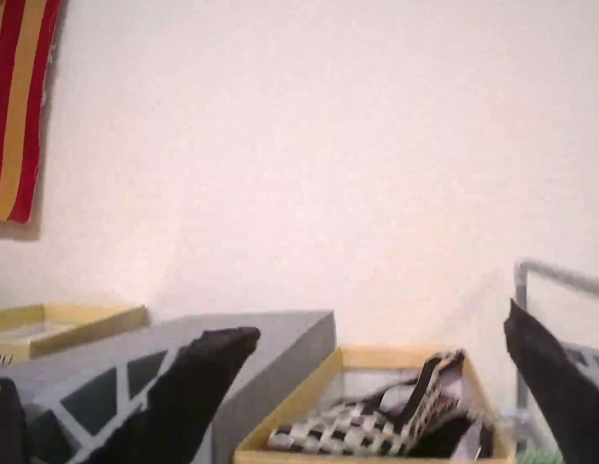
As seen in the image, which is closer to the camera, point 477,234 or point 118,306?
point 477,234

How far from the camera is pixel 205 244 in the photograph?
0.572 m

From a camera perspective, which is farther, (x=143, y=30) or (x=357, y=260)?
(x=143, y=30)

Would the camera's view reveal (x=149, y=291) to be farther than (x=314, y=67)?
Yes

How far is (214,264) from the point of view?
56.9 centimetres

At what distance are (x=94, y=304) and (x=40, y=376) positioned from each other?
39.9 cm

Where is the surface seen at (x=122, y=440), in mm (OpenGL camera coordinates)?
(-30, -35, -69)

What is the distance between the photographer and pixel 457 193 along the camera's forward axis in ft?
1.617

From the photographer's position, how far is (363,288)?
1.703 ft

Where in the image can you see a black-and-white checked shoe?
(357, 425)

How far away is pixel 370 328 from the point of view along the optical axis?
1.692ft

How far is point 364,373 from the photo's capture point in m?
0.460

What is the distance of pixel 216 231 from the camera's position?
56.9cm

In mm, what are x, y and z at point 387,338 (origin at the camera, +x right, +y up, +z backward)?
(108, -136, -510)

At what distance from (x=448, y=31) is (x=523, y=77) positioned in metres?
0.116

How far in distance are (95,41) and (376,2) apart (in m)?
0.430

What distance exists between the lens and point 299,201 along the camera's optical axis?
0.543 meters

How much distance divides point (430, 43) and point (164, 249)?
1.486 feet
